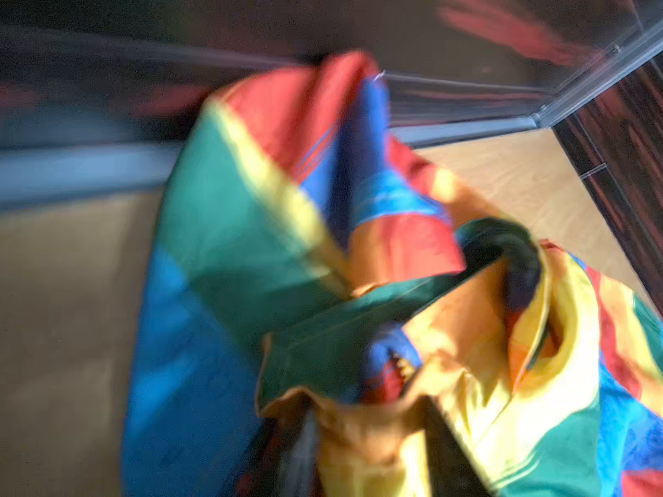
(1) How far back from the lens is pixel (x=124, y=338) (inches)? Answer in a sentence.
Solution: The depth of pixel (x=124, y=338) is 4.2 inches.
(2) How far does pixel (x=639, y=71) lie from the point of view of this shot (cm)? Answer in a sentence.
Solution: Along the camera's viewing axis, pixel (x=639, y=71) is 40.3 centimetres out.
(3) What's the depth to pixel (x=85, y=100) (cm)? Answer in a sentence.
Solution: Measured from the camera, pixel (x=85, y=100) is 11.5 centimetres away.
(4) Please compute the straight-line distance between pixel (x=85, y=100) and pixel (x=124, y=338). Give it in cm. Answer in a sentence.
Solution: From pixel (x=85, y=100) to pixel (x=124, y=338) it is 8.6 centimetres.
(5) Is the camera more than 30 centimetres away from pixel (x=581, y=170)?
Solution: yes
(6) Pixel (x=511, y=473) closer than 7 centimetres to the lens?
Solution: no
